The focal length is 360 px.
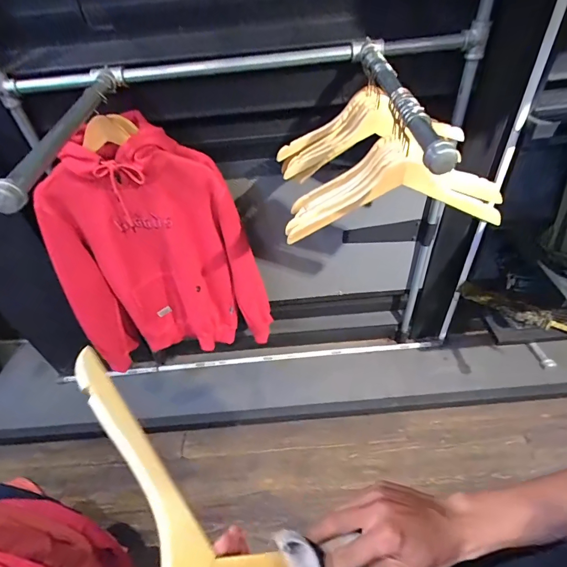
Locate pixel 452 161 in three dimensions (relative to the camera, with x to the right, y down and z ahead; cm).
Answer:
(23.6, -17.0, 50.5)

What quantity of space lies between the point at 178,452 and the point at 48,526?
0.63m

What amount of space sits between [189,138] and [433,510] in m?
1.05

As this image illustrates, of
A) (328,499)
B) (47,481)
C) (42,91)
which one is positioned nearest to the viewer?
(42,91)

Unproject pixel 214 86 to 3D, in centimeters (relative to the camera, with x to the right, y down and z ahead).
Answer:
(-17.1, -49.3, 90.6)

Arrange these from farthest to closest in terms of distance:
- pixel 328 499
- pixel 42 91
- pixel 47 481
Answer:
pixel 47 481 → pixel 328 499 → pixel 42 91

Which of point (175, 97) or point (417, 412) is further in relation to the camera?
point (417, 412)

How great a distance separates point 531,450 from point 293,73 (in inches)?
60.63

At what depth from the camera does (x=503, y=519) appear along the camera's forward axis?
1.138ft

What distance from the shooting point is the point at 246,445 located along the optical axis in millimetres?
1493

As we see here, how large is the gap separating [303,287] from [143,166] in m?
0.77

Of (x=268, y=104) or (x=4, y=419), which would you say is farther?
(x=4, y=419)

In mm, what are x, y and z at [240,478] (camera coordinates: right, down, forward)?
(-169, 760, 1411)

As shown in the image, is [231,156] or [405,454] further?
[405,454]

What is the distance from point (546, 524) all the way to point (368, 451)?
1.17 metres

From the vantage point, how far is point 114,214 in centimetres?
93.9

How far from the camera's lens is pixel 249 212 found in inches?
46.43

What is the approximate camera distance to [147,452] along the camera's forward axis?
1.094 feet

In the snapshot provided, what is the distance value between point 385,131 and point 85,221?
2.559ft

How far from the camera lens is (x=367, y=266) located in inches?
54.05

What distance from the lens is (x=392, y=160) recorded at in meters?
0.64

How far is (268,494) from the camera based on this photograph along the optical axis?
135.0cm

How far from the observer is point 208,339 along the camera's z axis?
125.7 cm
